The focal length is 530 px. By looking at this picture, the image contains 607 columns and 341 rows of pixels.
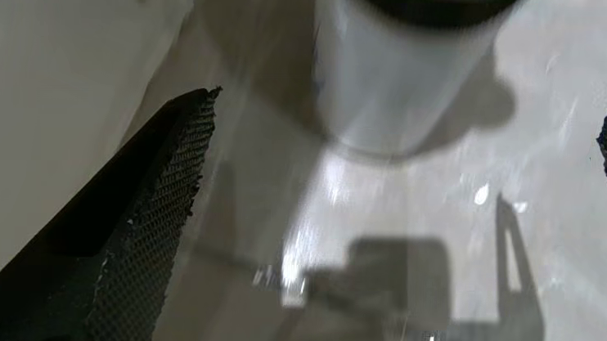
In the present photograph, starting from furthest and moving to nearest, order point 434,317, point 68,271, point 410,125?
point 434,317
point 410,125
point 68,271

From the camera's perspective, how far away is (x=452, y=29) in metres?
0.120

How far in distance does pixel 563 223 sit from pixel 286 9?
0.612 feet

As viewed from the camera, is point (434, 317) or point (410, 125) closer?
point (410, 125)

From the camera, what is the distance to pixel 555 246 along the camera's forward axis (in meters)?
0.250

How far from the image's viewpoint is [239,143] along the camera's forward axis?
0.271 metres

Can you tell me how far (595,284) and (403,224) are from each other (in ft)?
0.323

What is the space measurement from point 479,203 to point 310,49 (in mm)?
122

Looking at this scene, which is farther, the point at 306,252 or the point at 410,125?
the point at 306,252

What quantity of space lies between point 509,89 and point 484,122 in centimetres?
2.5

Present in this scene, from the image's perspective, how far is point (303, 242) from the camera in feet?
0.841

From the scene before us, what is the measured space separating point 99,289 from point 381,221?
0.640 ft

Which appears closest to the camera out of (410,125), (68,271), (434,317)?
(68,271)

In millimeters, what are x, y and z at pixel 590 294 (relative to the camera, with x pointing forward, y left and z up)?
(243, -139, -60)

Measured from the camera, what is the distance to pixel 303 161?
268mm

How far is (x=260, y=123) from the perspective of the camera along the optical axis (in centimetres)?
27.4

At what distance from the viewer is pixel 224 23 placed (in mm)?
288

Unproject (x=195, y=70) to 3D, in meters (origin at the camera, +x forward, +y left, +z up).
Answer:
(0.282, 0.056, 0.054)

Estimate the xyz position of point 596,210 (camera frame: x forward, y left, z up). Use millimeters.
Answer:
(254, -150, -20)

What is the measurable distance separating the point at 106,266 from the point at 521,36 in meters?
0.268

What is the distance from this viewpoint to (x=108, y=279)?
78 millimetres

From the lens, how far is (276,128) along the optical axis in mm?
273
